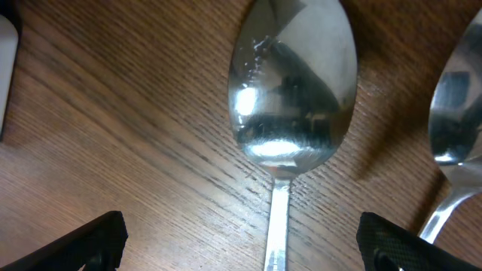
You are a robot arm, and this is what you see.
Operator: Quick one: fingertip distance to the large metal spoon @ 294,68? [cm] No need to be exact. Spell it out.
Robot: Six centimetres
